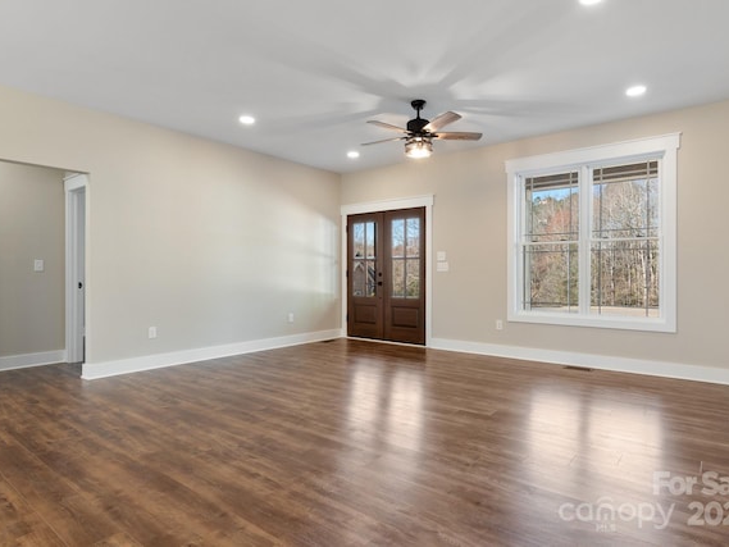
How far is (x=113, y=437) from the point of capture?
10.0 ft

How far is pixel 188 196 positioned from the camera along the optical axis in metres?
5.62

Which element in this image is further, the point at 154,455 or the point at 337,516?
the point at 154,455

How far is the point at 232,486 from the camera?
2342 mm

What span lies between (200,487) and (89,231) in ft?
11.6

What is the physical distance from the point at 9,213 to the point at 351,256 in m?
4.58

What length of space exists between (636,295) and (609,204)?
110 cm

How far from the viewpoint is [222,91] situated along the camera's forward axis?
427cm

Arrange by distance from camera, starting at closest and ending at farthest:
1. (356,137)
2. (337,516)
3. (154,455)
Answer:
(337,516) < (154,455) < (356,137)

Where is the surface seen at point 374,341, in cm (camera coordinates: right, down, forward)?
(17, 111, 729)

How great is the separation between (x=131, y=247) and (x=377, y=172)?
3829mm

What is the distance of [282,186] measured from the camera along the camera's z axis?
6.78m

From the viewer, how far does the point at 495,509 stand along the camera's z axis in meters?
2.07

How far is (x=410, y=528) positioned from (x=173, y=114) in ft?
15.4

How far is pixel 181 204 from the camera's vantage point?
218 inches

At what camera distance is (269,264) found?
21.6 feet

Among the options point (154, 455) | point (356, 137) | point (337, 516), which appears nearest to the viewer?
point (337, 516)

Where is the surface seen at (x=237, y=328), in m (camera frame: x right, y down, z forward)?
(-1.73, 0.75, 6.15)

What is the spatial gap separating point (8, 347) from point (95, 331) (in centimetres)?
132

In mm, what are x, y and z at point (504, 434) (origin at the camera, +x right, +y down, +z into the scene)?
(950, 1097, 3008)

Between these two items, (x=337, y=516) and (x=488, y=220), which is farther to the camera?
(x=488, y=220)

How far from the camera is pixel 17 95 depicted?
14.0 feet
